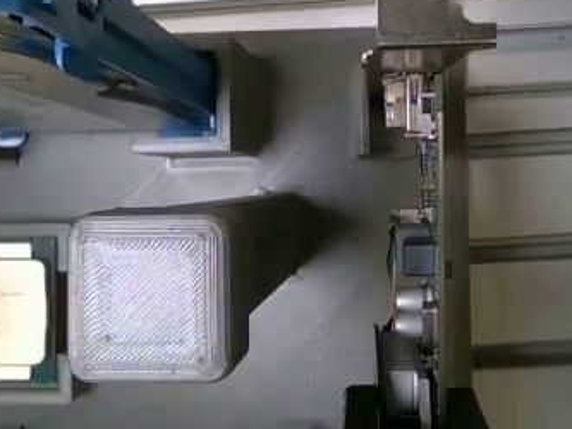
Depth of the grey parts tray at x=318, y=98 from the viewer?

24.8 cm

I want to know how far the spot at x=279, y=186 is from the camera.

25.1 cm

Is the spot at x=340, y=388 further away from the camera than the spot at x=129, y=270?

yes

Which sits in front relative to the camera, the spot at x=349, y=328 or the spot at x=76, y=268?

the spot at x=76, y=268

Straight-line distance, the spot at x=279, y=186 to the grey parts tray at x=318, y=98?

3.5 cm

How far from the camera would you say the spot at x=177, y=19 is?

26.0 cm

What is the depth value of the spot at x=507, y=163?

24.2 cm

